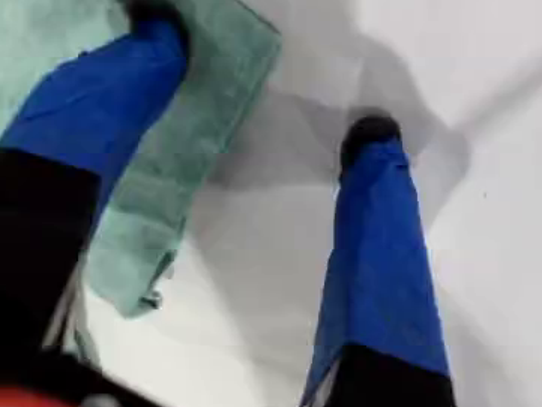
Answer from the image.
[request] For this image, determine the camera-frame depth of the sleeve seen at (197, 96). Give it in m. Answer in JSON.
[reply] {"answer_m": 0.190}
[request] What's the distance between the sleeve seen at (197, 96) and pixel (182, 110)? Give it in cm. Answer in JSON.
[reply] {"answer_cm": 0.6}
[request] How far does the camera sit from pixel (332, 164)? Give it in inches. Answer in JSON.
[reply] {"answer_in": 7.6}
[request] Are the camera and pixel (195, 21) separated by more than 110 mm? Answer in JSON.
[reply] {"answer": true}
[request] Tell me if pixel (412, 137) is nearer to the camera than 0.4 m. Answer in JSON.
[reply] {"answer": true}
